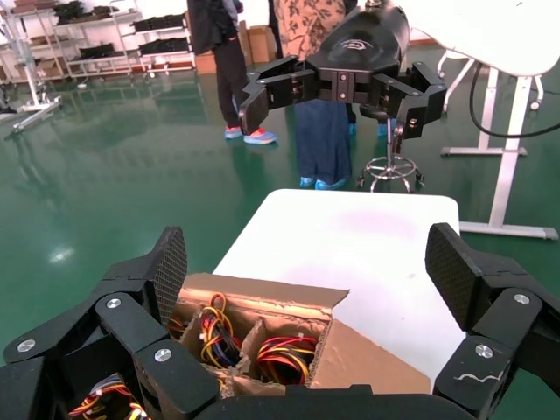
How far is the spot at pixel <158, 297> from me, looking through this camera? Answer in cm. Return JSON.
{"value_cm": 12.5}
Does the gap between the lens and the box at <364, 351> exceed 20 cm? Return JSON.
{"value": true}
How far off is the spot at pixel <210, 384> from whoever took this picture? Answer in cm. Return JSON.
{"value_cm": 7.8}
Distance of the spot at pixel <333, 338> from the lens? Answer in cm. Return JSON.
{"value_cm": 37.9}
